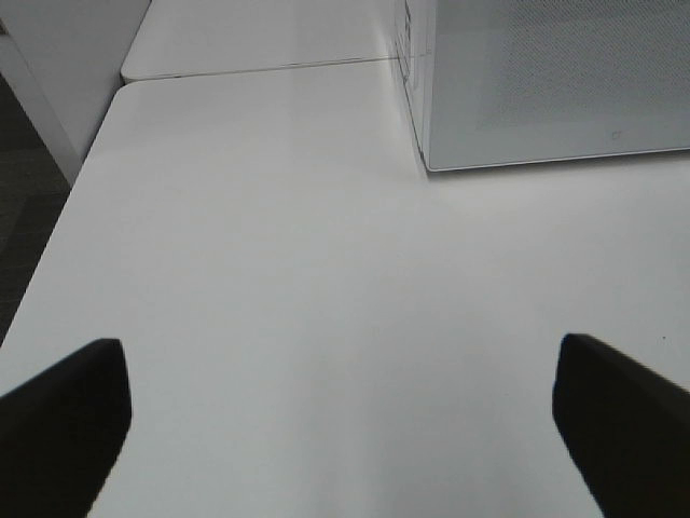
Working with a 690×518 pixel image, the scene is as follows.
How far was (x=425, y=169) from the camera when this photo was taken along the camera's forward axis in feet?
1.770

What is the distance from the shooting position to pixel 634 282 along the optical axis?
0.427m

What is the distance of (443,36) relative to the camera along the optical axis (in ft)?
1.367

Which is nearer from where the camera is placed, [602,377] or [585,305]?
[602,377]

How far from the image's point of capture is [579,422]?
111mm

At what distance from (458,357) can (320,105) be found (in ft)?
1.186

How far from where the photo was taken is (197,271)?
0.474 metres

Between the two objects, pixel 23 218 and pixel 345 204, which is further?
pixel 23 218

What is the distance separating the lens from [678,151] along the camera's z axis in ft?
1.716

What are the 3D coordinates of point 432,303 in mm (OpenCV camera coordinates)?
(73, 55, 429)

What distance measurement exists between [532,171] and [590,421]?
449 mm

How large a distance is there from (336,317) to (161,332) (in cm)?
14.3

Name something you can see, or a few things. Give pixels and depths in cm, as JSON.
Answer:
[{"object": "microwave", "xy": [539, 86], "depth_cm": 45.3}]

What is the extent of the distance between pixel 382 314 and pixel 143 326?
195 mm

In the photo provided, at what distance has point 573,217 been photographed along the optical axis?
479 mm

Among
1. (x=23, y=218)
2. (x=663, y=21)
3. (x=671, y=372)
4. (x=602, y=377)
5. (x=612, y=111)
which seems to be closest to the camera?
(x=602, y=377)

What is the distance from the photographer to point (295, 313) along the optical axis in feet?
1.424

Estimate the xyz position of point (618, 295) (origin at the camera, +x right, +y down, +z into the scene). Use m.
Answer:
(0.215, 0.047, 0.420)
